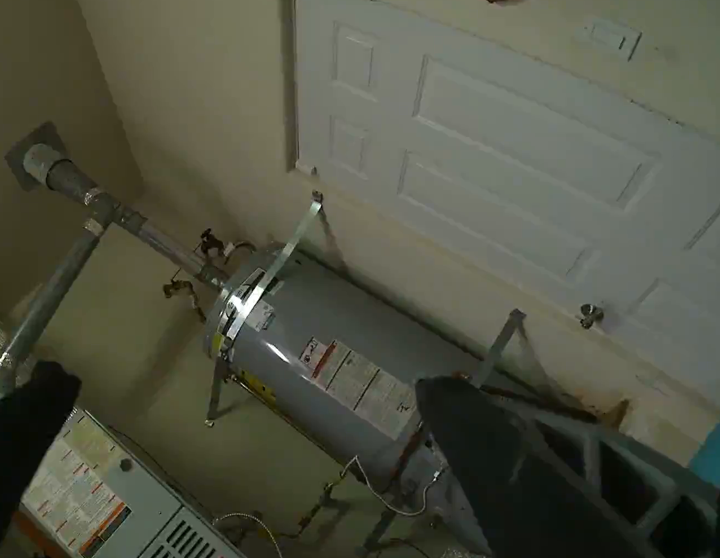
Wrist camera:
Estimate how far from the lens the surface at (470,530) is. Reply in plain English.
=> The surface at (470,530) is at a depth of 74.0 inches.
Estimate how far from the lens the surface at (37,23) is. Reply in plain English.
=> The surface at (37,23) is at a depth of 74.7 inches.
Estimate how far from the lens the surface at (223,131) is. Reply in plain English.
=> The surface at (223,131) is at a depth of 84.0 inches.
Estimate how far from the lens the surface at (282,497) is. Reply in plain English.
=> The surface at (282,497) is at a depth of 87.3 inches.
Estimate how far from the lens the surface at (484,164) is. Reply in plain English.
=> The surface at (484,164) is at a depth of 62.5 inches.
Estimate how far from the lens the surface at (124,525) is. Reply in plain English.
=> The surface at (124,525) is at a depth of 58.3 inches.
